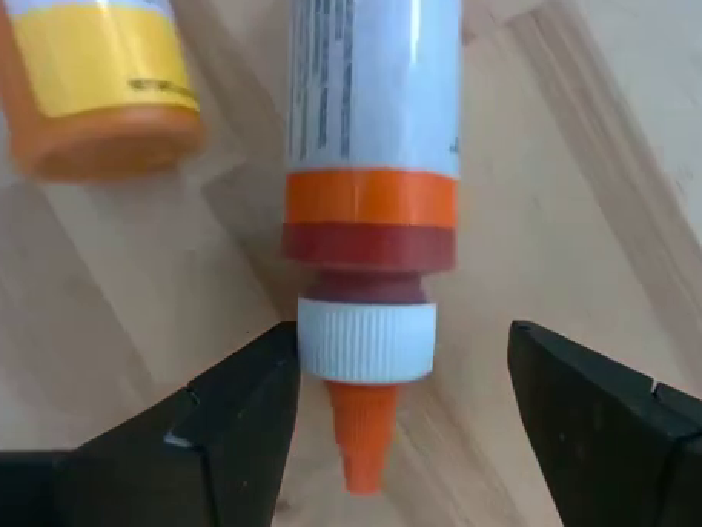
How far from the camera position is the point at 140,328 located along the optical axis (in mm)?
116

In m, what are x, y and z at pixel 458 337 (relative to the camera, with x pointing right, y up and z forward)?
(0.026, -0.018, 0.120)

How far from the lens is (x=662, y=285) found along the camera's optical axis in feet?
0.399

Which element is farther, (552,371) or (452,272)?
(452,272)

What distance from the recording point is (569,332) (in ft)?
0.396

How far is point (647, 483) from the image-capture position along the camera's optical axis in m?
0.064

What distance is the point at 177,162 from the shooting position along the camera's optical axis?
0.114m

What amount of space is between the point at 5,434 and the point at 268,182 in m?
0.083

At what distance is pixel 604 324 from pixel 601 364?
0.043 m

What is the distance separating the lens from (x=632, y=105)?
121mm

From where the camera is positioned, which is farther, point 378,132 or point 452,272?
point 452,272

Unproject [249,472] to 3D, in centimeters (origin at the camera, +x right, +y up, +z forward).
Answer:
(-1.4, -2.9, 7.0)

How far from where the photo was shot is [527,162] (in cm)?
12.0

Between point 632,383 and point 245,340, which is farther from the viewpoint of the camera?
point 245,340

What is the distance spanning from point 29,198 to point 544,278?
0.399 feet

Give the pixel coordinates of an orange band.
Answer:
(370,198)

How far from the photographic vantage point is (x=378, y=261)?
3.51 inches

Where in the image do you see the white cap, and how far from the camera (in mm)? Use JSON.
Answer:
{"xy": [364, 338], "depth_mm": 91}

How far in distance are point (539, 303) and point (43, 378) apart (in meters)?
0.118
